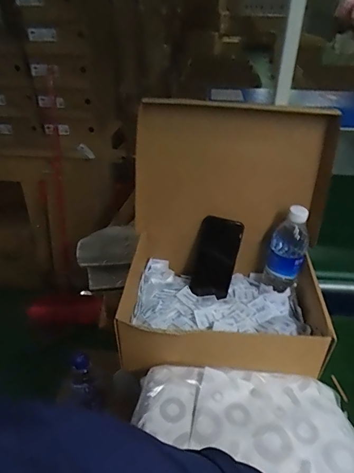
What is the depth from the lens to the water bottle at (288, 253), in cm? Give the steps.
Opposite edges: (299, 205), (276, 291)
True size across the view ~ 16.5 cm
Size in the image = sqrt((299 - 276)**2 + (291 - 205)**2) = 89 px
Focal length ~ 370 px
Distance = focal length * true size / size in the image = 370 * 16.5 / 89 = 68.6 cm
